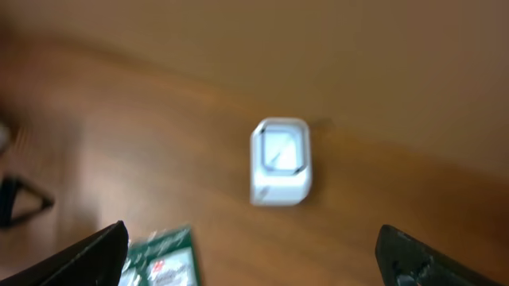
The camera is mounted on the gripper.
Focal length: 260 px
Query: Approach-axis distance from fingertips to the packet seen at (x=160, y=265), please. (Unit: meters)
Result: Looking down the gripper's axis, the fingertips are behind the packet seen at (x=160, y=265) by 0.201 m.
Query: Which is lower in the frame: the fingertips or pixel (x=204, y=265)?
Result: Pixel (x=204, y=265) is lower in the frame.
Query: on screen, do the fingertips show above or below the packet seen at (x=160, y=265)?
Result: The fingertips appear above the packet seen at (x=160, y=265) in the image.
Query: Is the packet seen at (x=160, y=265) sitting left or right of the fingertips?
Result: In the photo, the packet seen at (x=160, y=265) is found to the left of the gripper.
